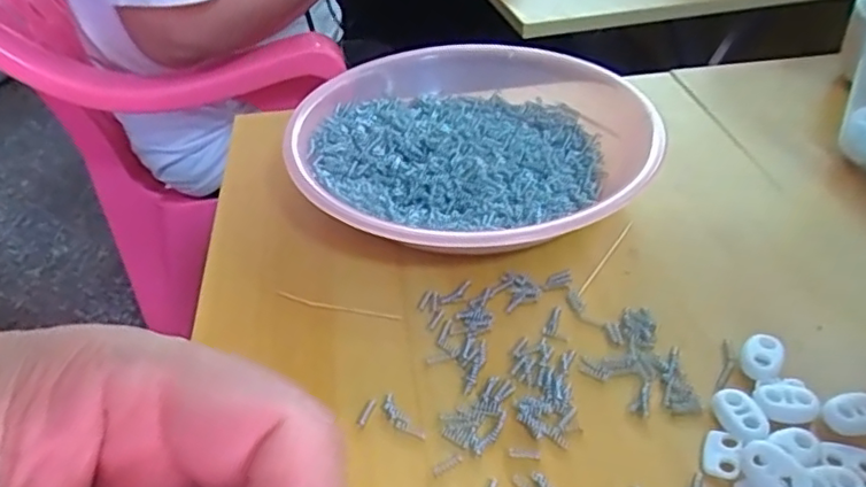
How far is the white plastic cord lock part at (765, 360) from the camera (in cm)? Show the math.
Endpoints: (762, 333), (762, 380)
Actual span ≈ 1.8 cm
Apparent span = 380 − 333 = 47 px
Focal length ≈ 670 px
Distance from the camera = focal length × actual span / apparent span = 670 × 1.8 / 47 = 25.7 cm
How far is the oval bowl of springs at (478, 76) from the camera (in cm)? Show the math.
Endpoints: (281, 148), (666, 148)
Actual span ≈ 20.9 cm
Apparent span = 666 − 281 = 385 px
Distance from the camera = focal length × actual span / apparent span = 670 × 20.9 / 385 = 36.4 cm
